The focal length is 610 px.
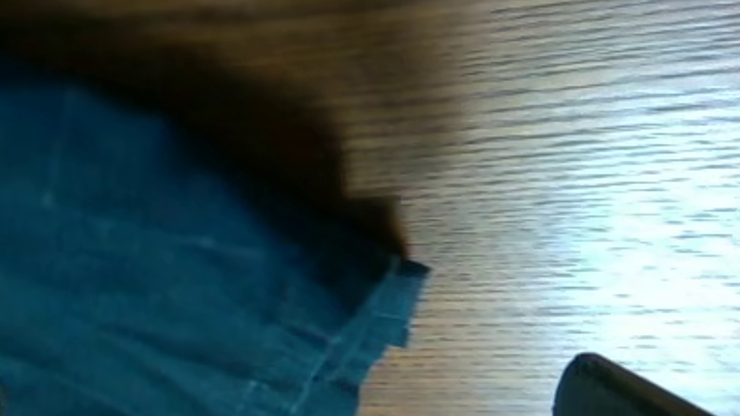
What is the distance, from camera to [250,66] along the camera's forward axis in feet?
0.371

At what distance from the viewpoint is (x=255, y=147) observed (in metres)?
0.122

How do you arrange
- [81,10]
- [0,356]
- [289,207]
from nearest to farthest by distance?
1. [81,10]
2. [289,207]
3. [0,356]

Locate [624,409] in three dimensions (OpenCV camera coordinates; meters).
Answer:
(0.032, 0.026, 0.086)

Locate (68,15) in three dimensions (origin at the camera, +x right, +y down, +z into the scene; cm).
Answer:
(-5.8, -3.7, 10.8)

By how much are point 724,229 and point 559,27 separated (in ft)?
0.180

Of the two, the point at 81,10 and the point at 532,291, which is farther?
the point at 532,291

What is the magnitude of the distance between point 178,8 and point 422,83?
4.8 cm

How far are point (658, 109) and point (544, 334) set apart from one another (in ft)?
0.185

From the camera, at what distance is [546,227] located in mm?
132

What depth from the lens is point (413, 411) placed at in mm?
162

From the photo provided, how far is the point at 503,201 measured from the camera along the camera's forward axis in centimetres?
12.9

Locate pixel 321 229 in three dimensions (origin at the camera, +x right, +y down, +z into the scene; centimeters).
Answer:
(-1.1, 0.4, 13.0)

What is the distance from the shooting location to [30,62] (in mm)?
112

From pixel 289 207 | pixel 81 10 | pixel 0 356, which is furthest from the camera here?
pixel 0 356

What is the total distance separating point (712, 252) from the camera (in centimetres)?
13.4

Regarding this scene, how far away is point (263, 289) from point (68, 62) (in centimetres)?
6.3

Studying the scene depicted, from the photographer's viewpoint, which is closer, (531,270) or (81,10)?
(81,10)

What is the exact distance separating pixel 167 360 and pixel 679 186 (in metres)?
0.119

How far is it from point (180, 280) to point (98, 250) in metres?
0.020

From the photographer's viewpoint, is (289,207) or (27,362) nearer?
(289,207)

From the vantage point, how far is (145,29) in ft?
0.358

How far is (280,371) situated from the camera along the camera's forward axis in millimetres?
147
